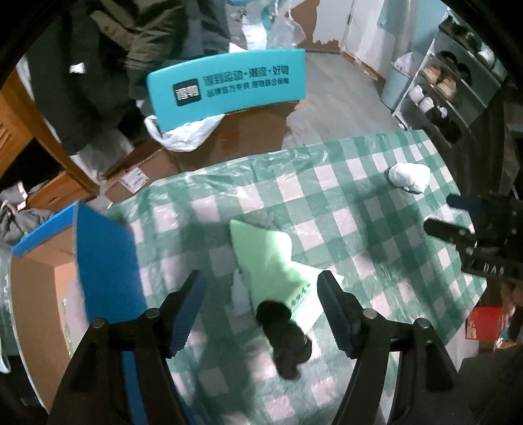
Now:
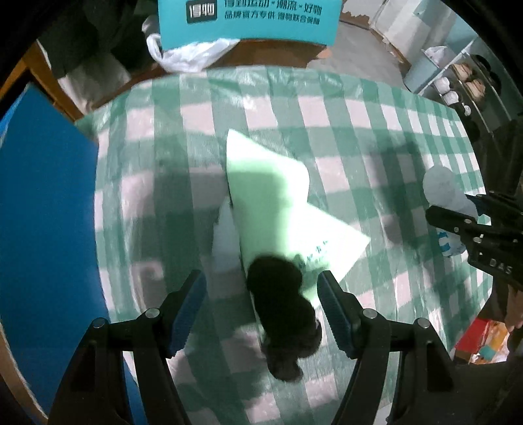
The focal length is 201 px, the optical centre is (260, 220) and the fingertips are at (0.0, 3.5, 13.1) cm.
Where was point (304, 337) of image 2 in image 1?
[298, 346]
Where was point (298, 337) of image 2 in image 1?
[293, 343]
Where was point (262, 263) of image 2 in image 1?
[265, 304]
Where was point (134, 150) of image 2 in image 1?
[165, 238]
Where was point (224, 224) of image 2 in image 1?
[237, 285]
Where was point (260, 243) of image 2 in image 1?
[262, 293]
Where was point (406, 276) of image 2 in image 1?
[382, 296]
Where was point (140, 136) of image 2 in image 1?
[167, 227]
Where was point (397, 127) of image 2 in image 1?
[363, 176]
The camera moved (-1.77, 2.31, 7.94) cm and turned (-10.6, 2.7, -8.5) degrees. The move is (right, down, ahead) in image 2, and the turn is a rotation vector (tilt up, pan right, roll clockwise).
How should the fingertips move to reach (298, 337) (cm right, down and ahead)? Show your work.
Match in image 1: (293, 343)
Lens distortion: too large to triangulate
Depth by eye ~ 11.4 cm
Right of the camera ~ 2.5 cm
Down from the camera ~ 7.7 cm
Offset = (right, down, depth) - fingertips = (2.5, 7.7, 11.4) - (0.0, 3.5, 13.1) = (2.5, 4.2, -1.7) cm
Between the fingers? no
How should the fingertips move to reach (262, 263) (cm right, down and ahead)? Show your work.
Match in image 1: (265, 304)
Lens distortion: too large to triangulate
Depth by eye ~ 13.8 cm
Right of the camera = (x - centre x) * depth / focal length = (262 - 260) * 13.8 / 201 = 0.1 cm
Down from the camera = (y - centre y) * depth / focal length = (263 - 220) * 13.8 / 201 = 3.0 cm
Offset = (right, down, depth) - fingertips = (0.1, 3.0, 13.8) - (0.0, 3.5, 13.1) = (0.1, -0.5, 0.7) cm
Between the fingers? maybe
